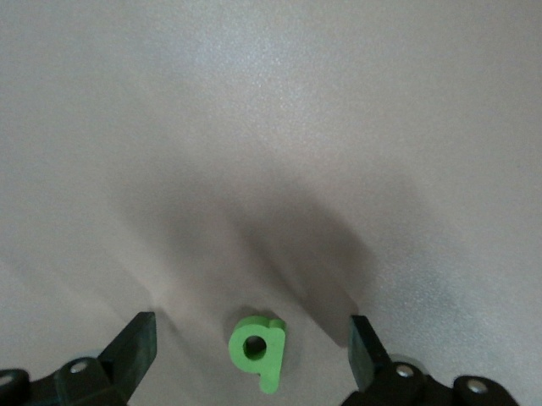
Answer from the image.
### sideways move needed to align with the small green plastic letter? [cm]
0.4 centimetres to the right.

